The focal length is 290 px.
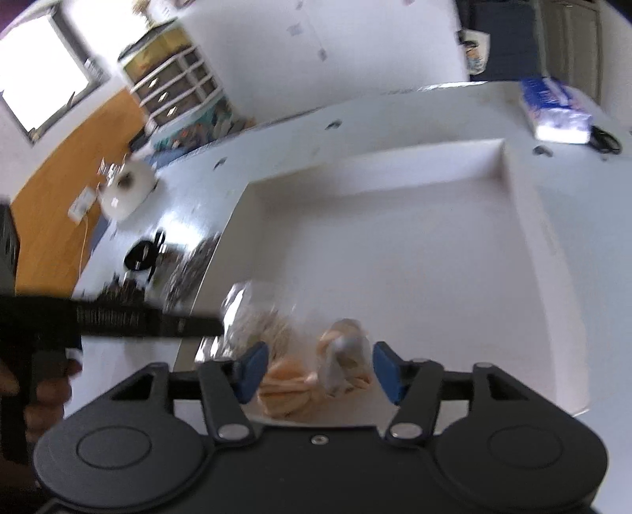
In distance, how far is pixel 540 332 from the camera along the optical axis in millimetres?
185

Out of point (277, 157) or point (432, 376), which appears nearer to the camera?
point (432, 376)

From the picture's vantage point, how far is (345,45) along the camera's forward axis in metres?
1.000

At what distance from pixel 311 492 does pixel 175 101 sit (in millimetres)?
1506

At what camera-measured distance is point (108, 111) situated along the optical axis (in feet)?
3.613

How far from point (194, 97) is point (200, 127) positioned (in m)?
0.158

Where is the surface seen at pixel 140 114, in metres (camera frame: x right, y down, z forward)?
(-1.086, -0.952, 1.313)

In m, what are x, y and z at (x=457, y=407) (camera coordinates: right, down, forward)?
(0.094, 0.092, 0.174)

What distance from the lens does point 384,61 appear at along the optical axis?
1033 mm

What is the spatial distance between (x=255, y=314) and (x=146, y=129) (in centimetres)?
163.6

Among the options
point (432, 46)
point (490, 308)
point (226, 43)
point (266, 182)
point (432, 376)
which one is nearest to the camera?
point (432, 376)

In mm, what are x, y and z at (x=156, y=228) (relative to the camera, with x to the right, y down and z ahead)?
(-339, -95, 528)

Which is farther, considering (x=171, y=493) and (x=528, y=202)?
(x=528, y=202)

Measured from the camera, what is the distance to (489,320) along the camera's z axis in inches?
8.27

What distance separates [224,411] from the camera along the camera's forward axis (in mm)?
63

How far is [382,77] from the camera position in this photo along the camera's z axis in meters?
1.103

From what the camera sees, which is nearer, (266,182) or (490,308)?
(490,308)

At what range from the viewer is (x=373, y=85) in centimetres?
114.9

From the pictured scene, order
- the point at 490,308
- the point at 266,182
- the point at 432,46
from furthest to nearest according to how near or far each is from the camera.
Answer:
the point at 432,46 → the point at 266,182 → the point at 490,308

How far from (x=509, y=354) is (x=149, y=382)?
0.230 metres

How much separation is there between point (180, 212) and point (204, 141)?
0.856 m

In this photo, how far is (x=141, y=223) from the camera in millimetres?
579

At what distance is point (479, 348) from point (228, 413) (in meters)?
0.202
